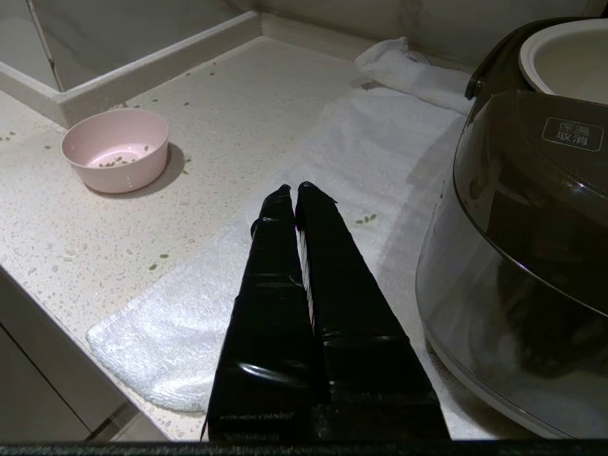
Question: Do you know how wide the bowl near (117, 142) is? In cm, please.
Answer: 11.9 cm.

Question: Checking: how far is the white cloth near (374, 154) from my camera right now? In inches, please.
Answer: 20.0 in.

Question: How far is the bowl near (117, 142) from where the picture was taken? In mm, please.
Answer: 532 mm.

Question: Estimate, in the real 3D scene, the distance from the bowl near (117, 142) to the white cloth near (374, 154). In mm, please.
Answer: 317 mm.

